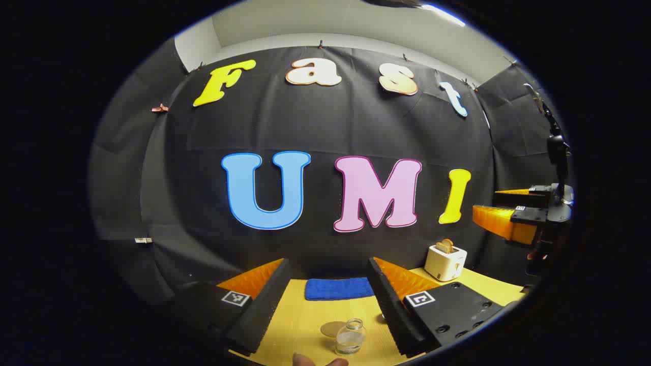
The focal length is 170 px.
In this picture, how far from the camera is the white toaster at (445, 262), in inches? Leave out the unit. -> 20
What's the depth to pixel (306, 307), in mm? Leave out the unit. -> 467
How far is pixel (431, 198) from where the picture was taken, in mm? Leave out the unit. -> 627
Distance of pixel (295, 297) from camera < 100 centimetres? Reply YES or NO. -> YES
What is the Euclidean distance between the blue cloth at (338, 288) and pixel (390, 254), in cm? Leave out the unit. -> 29
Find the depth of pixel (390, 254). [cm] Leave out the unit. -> 65
